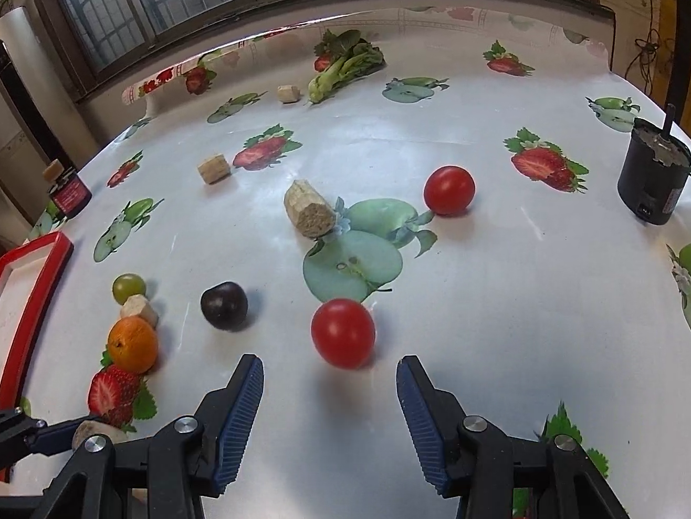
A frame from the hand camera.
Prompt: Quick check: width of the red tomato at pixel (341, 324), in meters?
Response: Looks like 0.029 meters.

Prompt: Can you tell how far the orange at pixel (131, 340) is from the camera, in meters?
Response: Looks like 0.166 meters.

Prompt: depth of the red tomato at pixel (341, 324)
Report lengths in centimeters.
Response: I'd say 14.1 centimeters.

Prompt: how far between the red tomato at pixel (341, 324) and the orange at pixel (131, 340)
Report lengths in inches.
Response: Approximately 5.0 inches.

